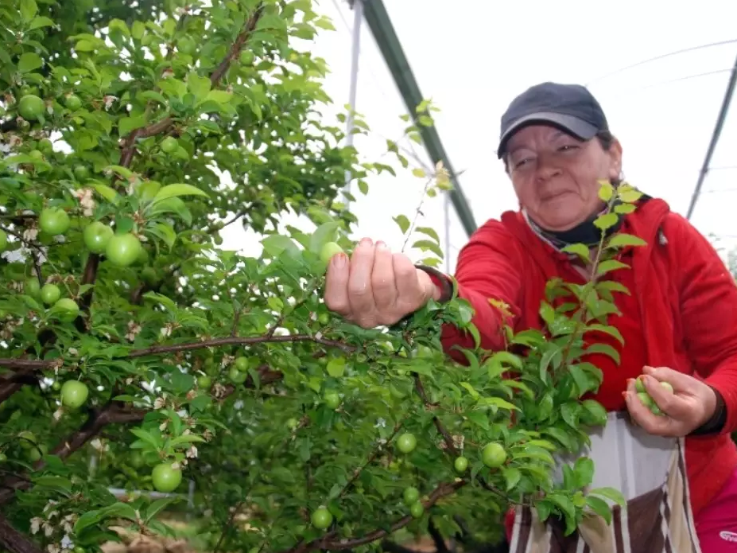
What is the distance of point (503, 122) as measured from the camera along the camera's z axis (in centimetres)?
202

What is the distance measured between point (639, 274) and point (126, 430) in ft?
5.66

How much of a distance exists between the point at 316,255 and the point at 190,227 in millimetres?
1295

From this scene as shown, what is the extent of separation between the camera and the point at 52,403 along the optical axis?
2.17m

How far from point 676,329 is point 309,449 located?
1097 millimetres

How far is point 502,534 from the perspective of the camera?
4.21m

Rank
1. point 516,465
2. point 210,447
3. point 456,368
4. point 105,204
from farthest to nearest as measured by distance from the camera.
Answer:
point 210,447 → point 456,368 → point 516,465 → point 105,204

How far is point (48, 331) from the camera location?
4.82 feet

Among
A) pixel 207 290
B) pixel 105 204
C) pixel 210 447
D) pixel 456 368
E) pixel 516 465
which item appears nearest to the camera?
pixel 105 204

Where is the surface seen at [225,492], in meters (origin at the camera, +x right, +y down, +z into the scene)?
(-0.55, 0.83, 2.65)

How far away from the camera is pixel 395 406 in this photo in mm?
2121

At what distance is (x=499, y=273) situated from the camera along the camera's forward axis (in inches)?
70.0

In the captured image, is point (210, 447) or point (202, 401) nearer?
point (202, 401)

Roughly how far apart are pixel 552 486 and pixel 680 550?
1.48ft

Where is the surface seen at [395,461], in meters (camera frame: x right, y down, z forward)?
(0.11, 0.73, 2.68)

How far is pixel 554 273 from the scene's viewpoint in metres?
1.92

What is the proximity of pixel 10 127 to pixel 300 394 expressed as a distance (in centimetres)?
102

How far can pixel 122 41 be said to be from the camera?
1684 millimetres

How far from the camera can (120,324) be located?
1632 mm

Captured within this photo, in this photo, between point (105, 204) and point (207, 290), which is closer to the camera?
point (105, 204)

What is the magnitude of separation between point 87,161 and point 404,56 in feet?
18.7

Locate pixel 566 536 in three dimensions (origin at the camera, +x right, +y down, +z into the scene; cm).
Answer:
(49, 64, 167)

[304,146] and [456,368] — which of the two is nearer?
[456,368]
